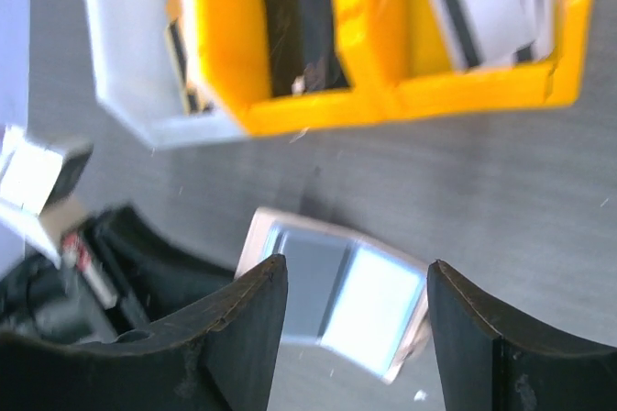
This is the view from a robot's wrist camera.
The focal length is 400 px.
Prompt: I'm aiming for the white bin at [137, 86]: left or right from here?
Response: Left.

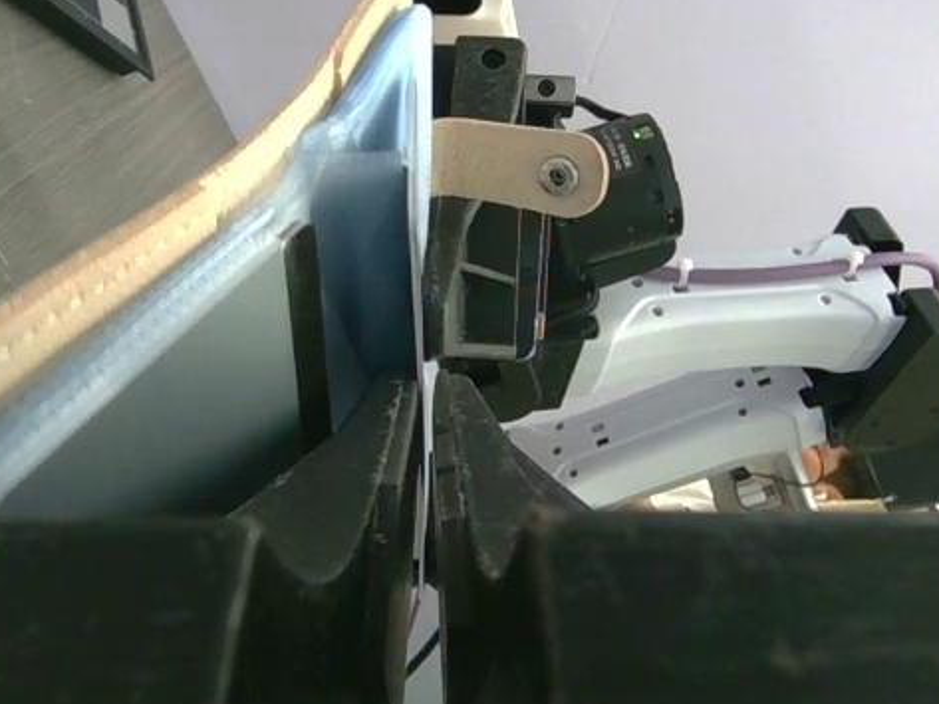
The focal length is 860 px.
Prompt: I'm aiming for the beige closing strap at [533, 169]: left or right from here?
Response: Right.

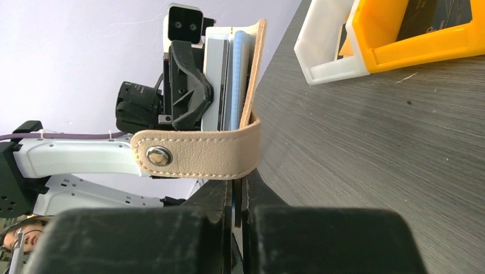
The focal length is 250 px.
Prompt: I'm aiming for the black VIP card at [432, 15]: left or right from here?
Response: Right.

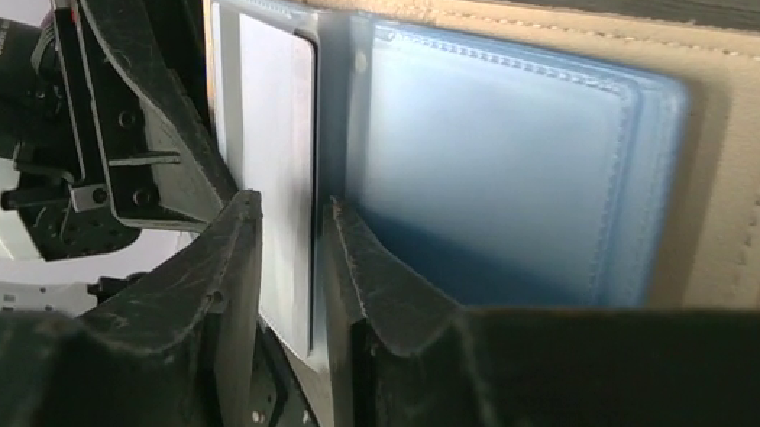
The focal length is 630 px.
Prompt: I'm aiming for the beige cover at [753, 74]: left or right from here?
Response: Right.

